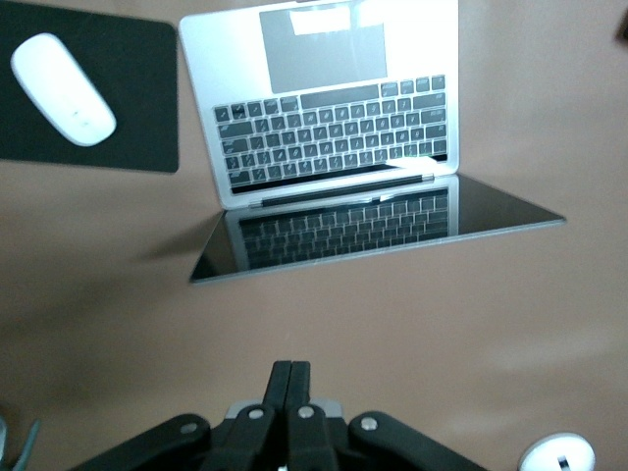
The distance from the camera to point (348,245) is 31.9 cm.
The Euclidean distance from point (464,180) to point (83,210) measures 45.8 cm.
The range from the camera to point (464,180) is 44.9 cm.
